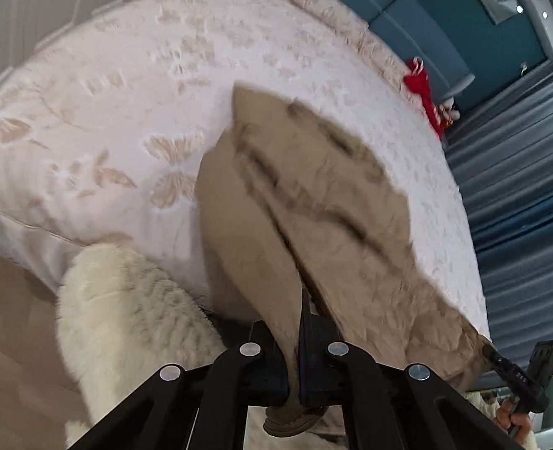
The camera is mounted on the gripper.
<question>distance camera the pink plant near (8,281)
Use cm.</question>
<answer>I'd need a view that shows the pink plant, and this one doesn't.</answer>
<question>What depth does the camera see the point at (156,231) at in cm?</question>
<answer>27.2 cm from the camera.</answer>
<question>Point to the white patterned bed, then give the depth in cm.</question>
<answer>(107,92), 28.6 cm</answer>
